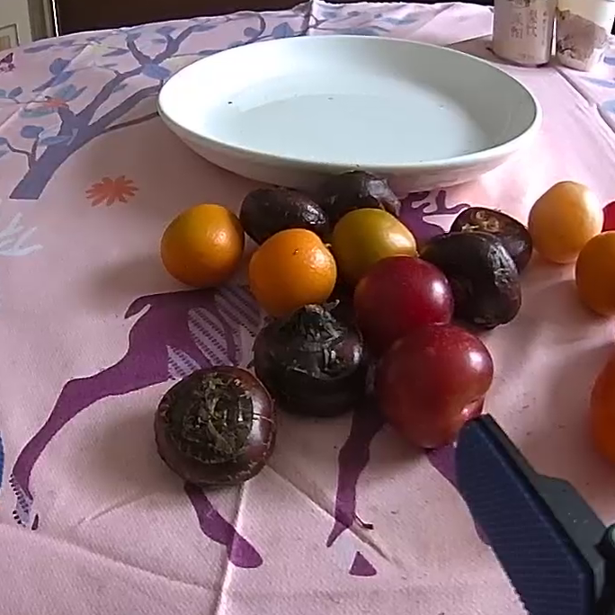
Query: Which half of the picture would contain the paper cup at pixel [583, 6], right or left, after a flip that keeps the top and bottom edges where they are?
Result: left
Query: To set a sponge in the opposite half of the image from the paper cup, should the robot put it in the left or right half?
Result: left
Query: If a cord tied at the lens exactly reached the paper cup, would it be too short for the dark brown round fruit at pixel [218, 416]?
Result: no
